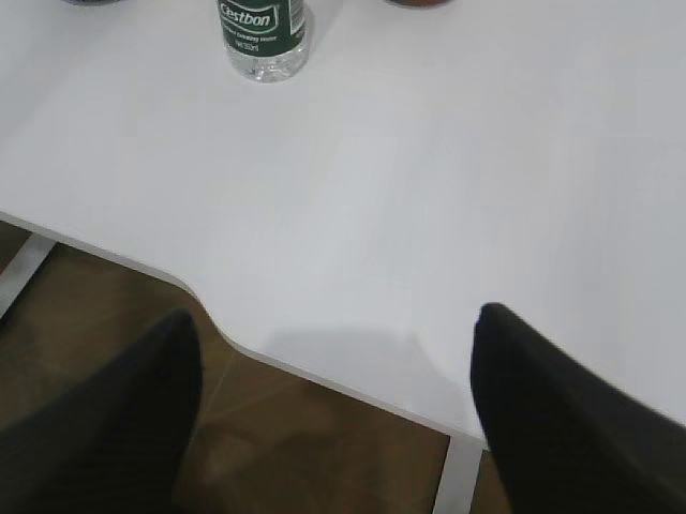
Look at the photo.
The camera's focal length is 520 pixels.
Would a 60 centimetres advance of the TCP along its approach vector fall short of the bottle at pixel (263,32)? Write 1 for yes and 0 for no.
0

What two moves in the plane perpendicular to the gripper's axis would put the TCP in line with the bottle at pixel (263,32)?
1.7 inches left, 2.1 inches up

